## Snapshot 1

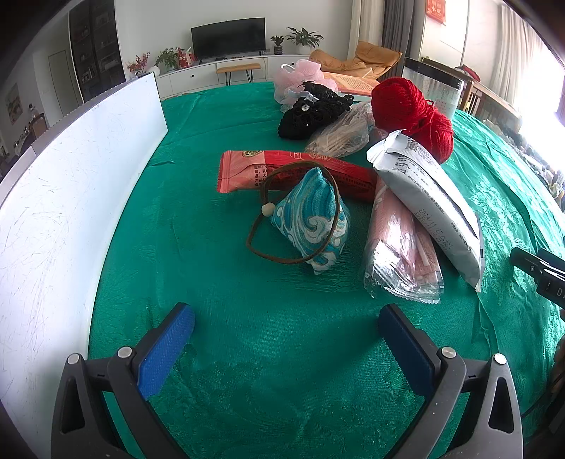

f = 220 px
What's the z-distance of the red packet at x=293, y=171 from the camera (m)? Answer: about 0.140 meters
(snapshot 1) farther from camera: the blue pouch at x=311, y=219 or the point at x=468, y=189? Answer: the point at x=468, y=189
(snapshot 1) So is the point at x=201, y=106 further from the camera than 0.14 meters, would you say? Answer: yes
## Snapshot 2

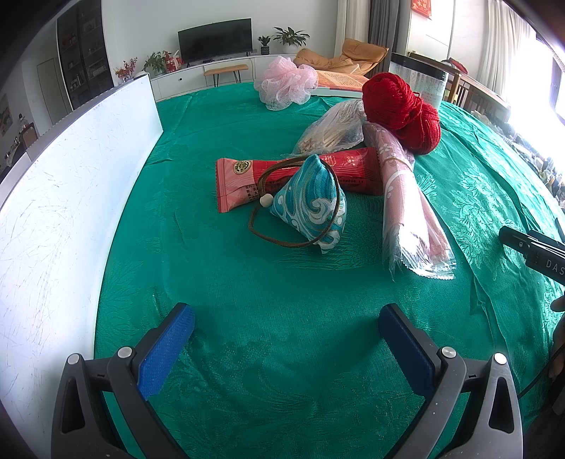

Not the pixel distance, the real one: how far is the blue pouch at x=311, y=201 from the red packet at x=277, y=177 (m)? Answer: about 0.038 meters
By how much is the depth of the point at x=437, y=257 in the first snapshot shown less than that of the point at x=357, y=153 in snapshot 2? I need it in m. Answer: 0.029 meters
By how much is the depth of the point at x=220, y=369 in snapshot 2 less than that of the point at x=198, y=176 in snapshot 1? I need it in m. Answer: 0.089 meters
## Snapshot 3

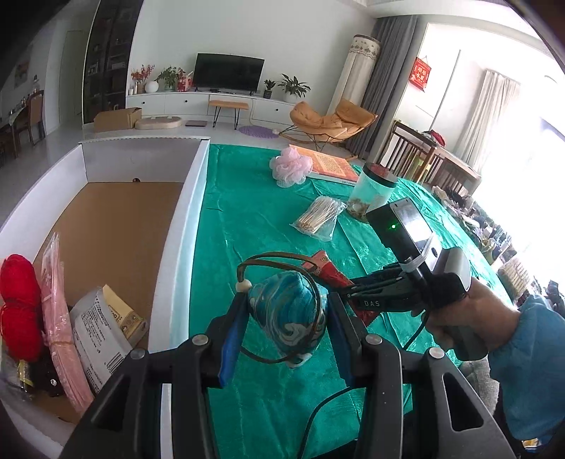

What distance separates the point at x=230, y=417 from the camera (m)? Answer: about 0.162 meters
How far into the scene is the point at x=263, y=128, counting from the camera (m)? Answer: about 2.499 meters
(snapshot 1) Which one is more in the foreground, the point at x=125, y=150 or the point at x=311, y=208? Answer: the point at x=311, y=208
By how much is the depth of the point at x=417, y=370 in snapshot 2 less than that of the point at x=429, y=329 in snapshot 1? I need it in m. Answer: 0.041 meters
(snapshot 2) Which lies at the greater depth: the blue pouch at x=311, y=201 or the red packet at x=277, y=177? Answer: the red packet
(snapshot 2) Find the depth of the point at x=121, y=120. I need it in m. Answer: about 0.136 meters
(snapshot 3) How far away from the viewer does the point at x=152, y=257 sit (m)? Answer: about 0.268 meters
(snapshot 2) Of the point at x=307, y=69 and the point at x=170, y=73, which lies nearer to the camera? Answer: the point at x=307, y=69
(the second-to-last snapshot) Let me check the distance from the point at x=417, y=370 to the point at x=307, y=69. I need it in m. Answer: about 0.375 meters
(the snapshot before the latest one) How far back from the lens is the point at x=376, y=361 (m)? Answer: about 0.094 meters
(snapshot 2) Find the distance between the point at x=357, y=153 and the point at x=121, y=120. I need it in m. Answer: about 0.219 meters
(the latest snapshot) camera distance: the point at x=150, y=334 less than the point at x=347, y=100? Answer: yes
